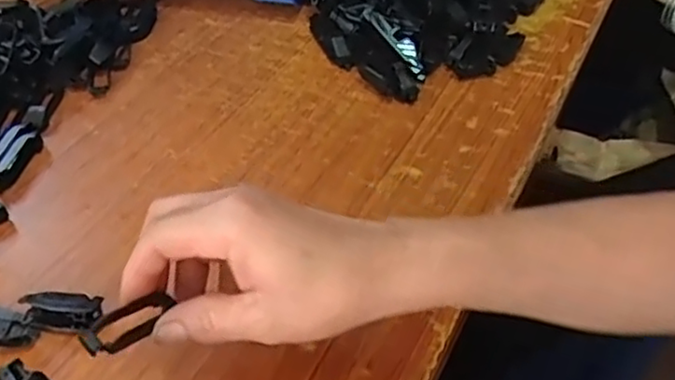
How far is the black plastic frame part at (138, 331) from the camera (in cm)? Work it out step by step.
Opposite edges: (83, 347), (175, 301)
Actual size ~ 5.1 cm
Apparent size = sqrt((175 - 83)**2 + (347 - 301)**2) = 103 px
Focal length ~ 650 px
Depth = focal length * actual size / apparent size = 650 * 5.1 / 103 = 32.2 cm
